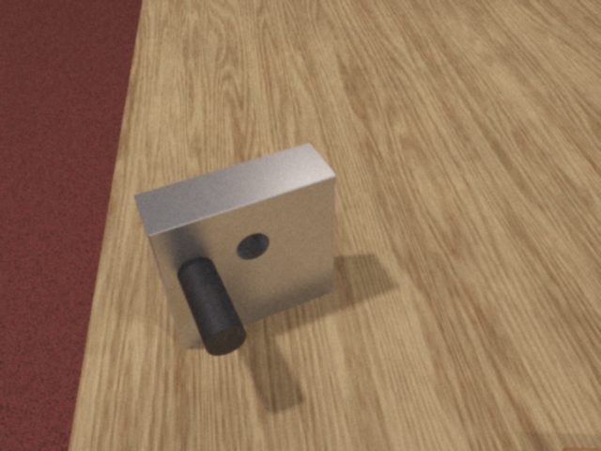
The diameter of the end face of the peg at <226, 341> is 1.7 cm.
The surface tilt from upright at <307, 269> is 0 deg.
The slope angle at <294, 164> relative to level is 0 deg.
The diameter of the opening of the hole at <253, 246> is 1.6 cm.
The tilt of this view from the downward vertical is 46 deg.
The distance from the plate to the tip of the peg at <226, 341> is 4.0 cm.
